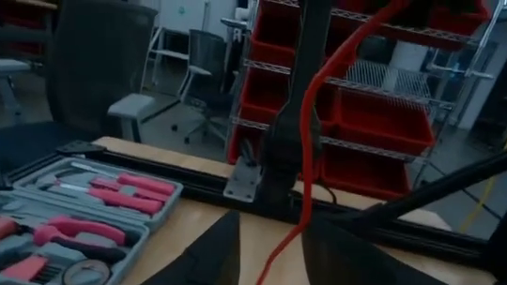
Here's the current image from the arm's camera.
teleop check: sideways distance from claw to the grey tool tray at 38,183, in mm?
About 294 millimeters to the left.
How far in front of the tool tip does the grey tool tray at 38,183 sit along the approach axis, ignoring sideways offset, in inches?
Close to 11.3 inches.
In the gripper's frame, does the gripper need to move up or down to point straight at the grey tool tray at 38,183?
Shift down.
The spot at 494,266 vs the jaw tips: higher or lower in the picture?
The spot at 494,266 is lower in the picture.
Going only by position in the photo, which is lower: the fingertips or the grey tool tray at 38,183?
In the photo, the fingertips appear lower than the grey tool tray at 38,183.
